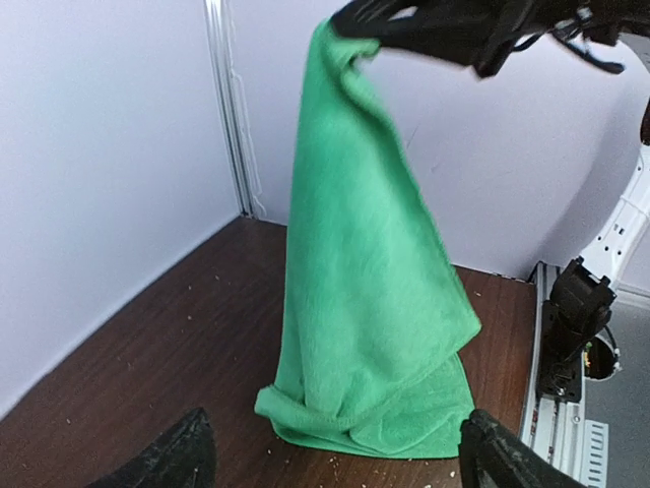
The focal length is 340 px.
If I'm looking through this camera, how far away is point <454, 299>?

I'd say 262 mm.

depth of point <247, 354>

It's 489 mm away.

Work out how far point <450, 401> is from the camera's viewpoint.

393 mm.

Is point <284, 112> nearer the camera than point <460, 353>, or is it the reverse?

It looks like point <460, 353> is nearer.

